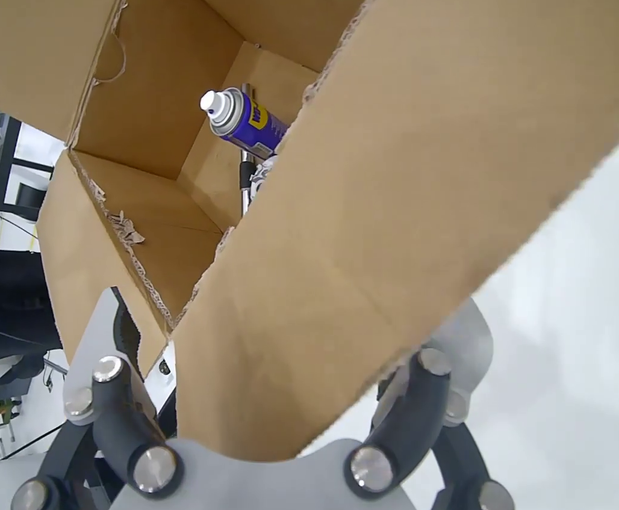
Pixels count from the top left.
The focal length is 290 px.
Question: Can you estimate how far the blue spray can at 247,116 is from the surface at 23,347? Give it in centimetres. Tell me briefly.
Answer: About 99.6 cm apart.

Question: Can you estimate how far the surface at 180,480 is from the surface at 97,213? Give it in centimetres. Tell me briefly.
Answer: About 28.2 cm apart.

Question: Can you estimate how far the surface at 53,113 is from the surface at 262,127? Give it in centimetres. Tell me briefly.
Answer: About 25.5 cm apart.

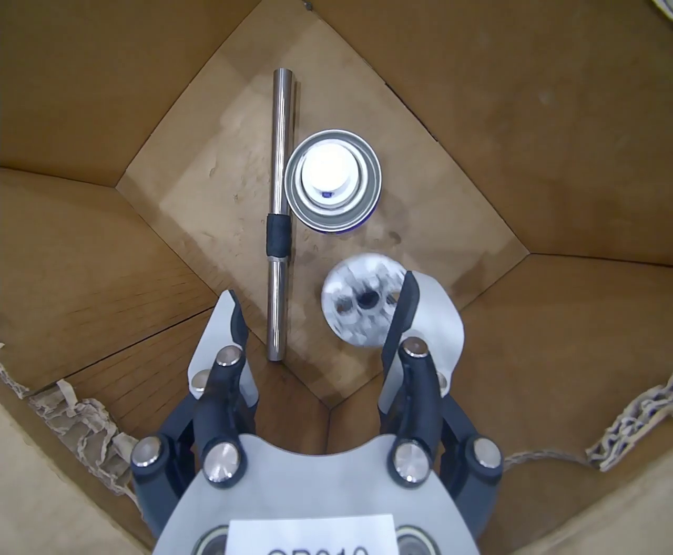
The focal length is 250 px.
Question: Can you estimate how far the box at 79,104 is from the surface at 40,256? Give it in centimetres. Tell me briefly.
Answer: About 10.4 cm apart.

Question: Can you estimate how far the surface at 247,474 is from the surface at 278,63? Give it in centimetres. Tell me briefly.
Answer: About 26.0 cm apart.

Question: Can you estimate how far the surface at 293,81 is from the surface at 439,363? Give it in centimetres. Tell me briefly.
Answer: About 22.3 cm apart.

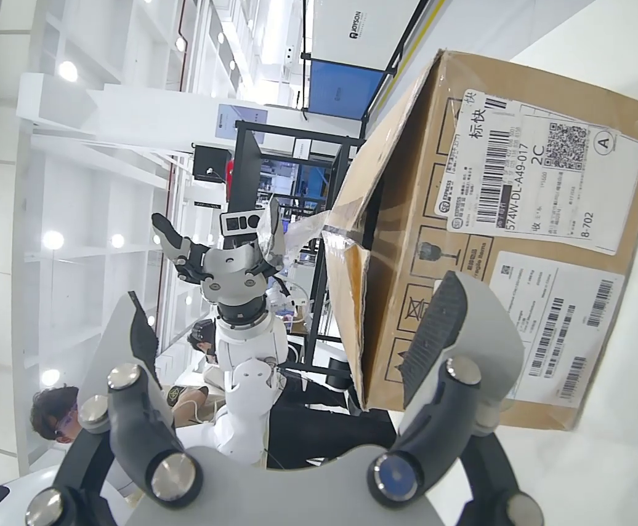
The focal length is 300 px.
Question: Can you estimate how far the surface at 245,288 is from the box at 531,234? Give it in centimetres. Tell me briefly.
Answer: About 25.4 cm apart.

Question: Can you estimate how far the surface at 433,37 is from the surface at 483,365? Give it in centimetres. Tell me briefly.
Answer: About 308.6 cm apart.

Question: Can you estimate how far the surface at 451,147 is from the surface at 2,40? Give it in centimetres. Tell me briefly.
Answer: About 456.7 cm apart.

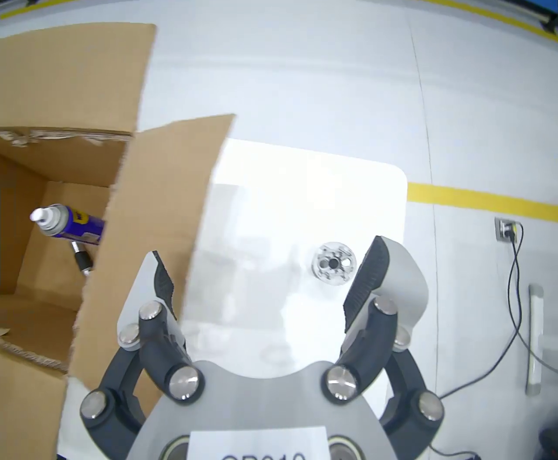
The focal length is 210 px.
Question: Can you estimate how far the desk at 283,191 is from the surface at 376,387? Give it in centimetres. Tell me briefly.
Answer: About 32.6 cm apart.

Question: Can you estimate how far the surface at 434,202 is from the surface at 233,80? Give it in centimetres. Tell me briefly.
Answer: About 122.1 cm apart.

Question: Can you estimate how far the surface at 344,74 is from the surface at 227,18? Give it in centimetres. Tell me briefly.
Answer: About 87.0 cm apart.

